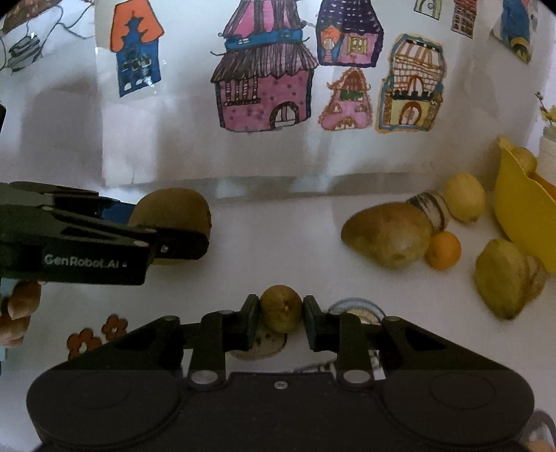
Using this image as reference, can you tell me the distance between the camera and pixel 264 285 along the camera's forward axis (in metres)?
0.190

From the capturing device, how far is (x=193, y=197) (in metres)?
0.181

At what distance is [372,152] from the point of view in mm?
236

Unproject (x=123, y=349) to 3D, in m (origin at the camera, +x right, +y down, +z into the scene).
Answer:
(-0.046, 0.032, 0.061)

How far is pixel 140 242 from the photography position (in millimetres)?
108

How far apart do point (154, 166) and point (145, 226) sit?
7.6 cm

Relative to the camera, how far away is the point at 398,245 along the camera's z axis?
0.180 meters

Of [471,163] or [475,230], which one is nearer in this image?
[475,230]

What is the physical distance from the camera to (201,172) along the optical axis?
211 millimetres

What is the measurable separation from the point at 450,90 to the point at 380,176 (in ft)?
0.438

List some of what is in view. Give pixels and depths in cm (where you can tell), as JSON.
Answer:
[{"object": "small round fruit", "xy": [280, 308], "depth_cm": 13.5}, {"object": "house drawings", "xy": [264, 77], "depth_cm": 17.2}, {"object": "white table", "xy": [278, 250], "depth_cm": 21.4}, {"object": "lemon", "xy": [464, 197], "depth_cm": 24.2}, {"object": "big pear", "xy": [387, 235], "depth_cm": 18.1}, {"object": "yellow bowl", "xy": [521, 216]}]

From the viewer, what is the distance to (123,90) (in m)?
0.153

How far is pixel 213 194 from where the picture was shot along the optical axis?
24.4 cm

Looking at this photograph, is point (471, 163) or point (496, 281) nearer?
point (496, 281)

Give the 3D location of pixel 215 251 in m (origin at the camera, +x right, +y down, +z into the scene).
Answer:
(-0.053, 0.009, 0.208)

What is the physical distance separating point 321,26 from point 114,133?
0.187m

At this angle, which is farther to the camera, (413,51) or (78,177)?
(78,177)

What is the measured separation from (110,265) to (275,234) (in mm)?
151
